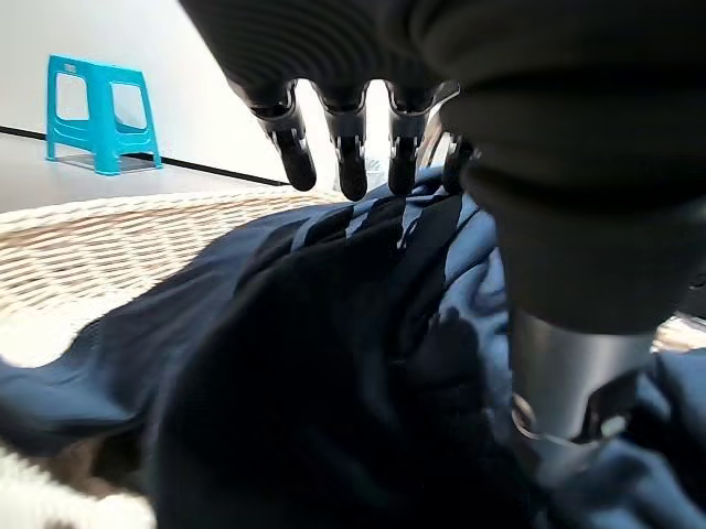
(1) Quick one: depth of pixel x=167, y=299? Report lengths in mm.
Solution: 205 mm.
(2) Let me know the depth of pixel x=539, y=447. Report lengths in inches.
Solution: 3.2 in.
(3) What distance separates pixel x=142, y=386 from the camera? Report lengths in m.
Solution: 0.172 m.
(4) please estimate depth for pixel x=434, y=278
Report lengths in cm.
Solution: 14.3 cm.
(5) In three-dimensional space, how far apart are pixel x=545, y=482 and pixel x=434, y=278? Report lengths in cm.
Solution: 7.8 cm.
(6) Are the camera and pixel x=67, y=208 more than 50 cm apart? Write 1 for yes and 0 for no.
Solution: 0
